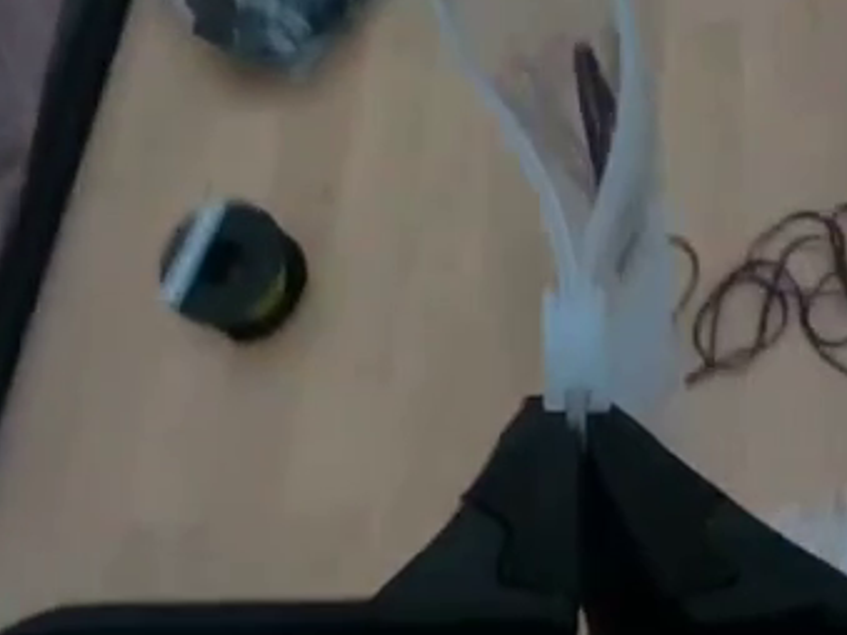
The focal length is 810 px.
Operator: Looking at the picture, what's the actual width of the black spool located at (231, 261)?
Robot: Around 0.072 meters
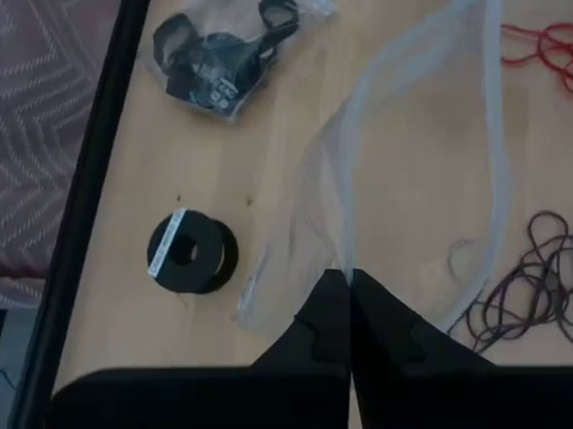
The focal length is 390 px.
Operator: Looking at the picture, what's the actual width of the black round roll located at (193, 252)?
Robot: Around 0.073 meters
